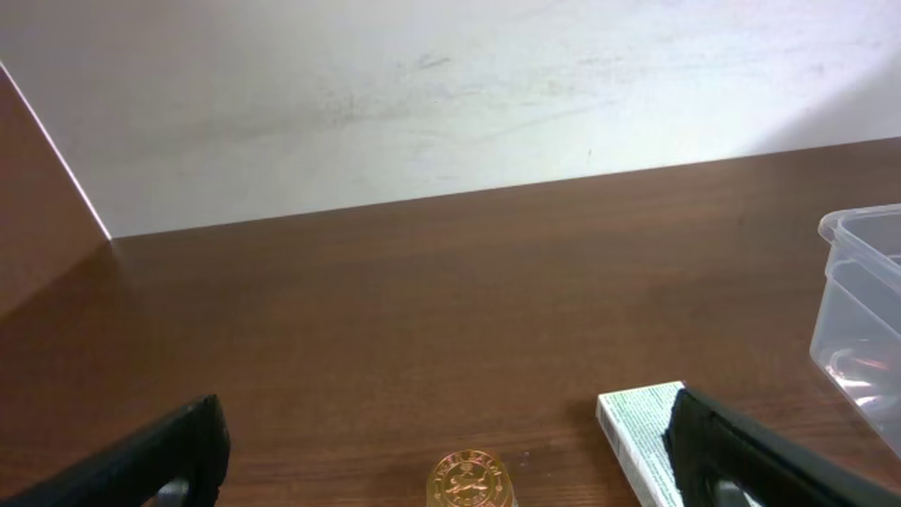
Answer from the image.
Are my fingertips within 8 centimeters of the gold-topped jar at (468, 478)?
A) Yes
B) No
B
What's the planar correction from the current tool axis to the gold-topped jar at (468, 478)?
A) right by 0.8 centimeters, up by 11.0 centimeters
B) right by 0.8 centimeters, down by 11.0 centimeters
B
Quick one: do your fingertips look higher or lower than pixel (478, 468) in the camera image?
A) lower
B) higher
B
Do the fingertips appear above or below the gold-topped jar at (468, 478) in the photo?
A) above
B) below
A
